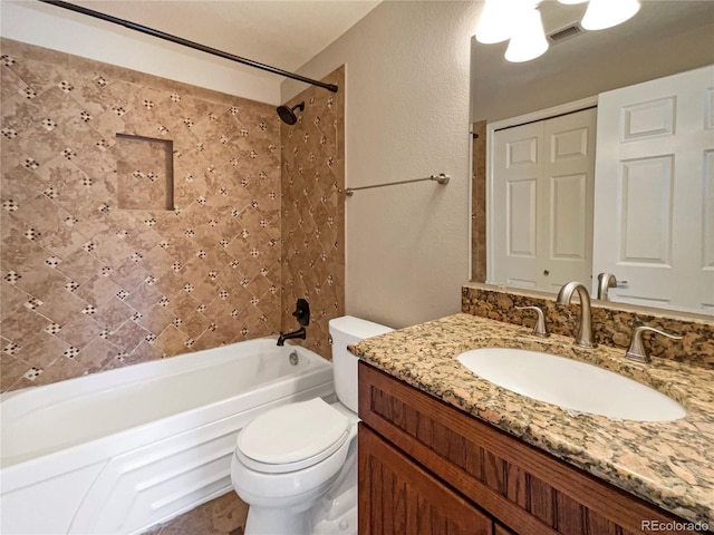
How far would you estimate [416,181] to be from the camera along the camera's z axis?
1.43 meters

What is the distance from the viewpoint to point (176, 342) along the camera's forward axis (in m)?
2.14

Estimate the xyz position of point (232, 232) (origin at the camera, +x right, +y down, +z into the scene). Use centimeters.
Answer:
(-86, -24, 231)

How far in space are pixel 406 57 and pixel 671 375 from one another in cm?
145

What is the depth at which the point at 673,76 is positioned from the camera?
827 millimetres

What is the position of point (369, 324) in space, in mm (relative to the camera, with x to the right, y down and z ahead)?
(61, 275, 1599)

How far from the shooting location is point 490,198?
1.23 m

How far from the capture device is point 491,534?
0.61 meters

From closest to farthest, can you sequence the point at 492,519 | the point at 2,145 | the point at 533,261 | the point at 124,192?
1. the point at 492,519
2. the point at 533,261
3. the point at 2,145
4. the point at 124,192

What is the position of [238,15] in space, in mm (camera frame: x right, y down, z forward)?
(-601, -1278, 1688)

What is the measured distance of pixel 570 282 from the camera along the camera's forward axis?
3.05 feet

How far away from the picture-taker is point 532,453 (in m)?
0.55

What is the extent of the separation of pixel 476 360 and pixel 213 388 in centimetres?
183

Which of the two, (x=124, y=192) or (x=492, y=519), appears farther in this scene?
(x=124, y=192)

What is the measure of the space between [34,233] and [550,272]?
2381 millimetres

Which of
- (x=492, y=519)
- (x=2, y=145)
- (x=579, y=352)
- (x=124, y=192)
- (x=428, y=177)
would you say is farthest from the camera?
(x=124, y=192)

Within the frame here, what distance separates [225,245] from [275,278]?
434mm

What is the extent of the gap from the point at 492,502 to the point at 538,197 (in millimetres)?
895

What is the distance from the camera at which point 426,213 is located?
4.64 feet

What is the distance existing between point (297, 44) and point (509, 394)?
211 cm

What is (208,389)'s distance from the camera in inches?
84.0

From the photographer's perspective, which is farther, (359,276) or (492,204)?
(359,276)

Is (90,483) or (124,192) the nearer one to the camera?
(90,483)
